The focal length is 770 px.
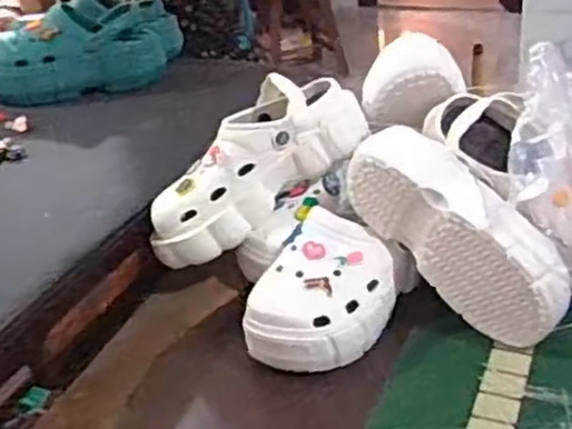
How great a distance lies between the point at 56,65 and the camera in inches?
43.53

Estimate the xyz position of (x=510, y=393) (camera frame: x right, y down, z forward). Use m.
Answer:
(0.202, 0.160, 0.696)

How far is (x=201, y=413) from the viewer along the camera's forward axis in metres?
0.730

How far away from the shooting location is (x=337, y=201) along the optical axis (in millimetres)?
877

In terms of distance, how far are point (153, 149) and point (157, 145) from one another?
11 mm

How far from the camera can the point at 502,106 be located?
0.792m

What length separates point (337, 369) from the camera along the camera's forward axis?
752 millimetres

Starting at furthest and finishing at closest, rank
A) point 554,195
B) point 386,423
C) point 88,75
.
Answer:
point 88,75
point 554,195
point 386,423

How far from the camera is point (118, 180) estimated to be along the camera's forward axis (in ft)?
2.956

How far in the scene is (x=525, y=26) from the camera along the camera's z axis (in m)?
2.731

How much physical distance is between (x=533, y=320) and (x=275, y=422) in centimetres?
25.3

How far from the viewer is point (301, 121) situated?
2.723 ft

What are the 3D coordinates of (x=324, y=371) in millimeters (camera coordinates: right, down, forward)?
(38, 149, 754)

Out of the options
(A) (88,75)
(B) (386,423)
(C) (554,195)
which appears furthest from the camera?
(A) (88,75)

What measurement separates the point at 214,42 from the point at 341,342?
3.116 ft

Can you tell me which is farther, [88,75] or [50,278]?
[88,75]

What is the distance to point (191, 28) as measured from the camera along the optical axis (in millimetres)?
1501

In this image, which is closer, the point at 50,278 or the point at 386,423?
the point at 386,423

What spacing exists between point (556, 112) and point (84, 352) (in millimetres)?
528

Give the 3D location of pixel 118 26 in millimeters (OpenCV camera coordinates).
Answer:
(-241, -275, 1120)

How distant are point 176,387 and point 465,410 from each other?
270 mm

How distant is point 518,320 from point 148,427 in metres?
0.350
